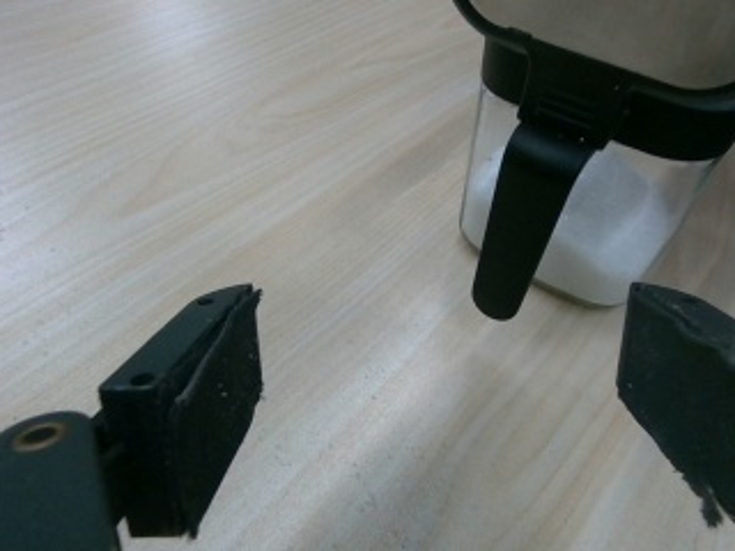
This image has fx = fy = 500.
what depth is the point at (432, 196) at
Use centimeters.
About 21.8 cm from the camera.
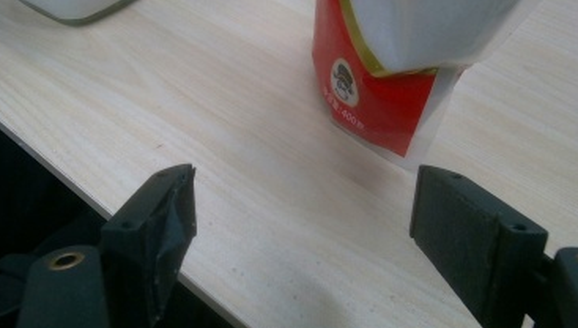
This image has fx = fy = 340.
what depth is the point at (155, 40) at
Use centimeters.
About 21.1 cm from the camera.
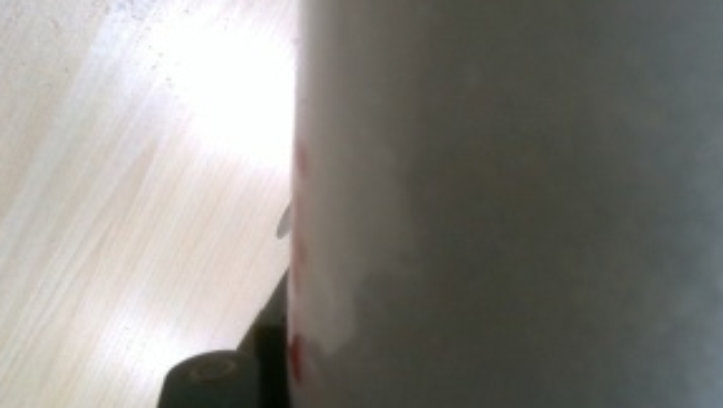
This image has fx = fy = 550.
what depth is the point at (222, 104) at
Use centimeters.
About 30.7 cm from the camera.
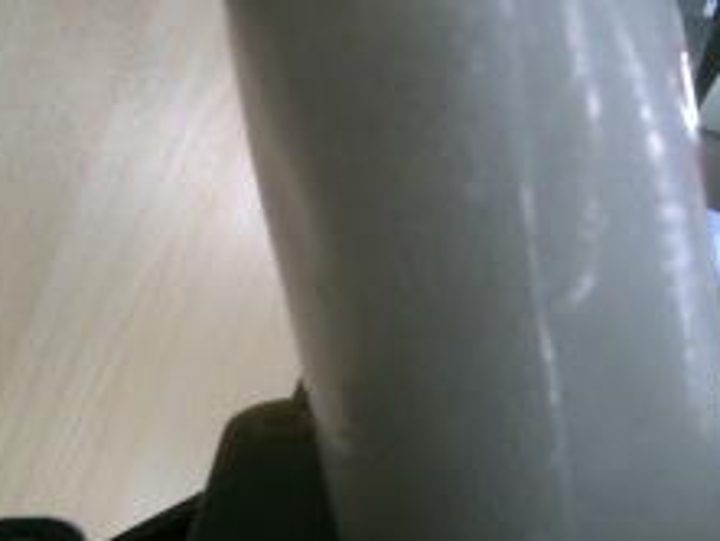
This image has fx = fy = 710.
what depth is the point at (125, 275) at
Use centimeters.
About 29.7 cm from the camera.
